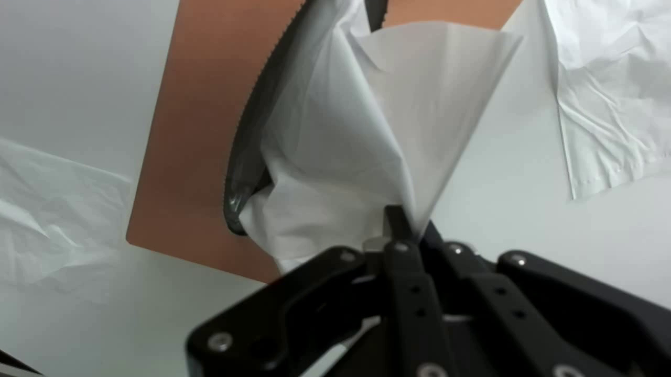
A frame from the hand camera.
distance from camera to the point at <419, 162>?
14.7 centimetres
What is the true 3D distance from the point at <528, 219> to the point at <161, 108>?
35.7 centimetres
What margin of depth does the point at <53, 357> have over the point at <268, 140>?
38.6 centimetres
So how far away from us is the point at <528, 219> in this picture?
39.1 centimetres
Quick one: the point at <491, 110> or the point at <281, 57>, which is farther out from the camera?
The point at <491, 110>
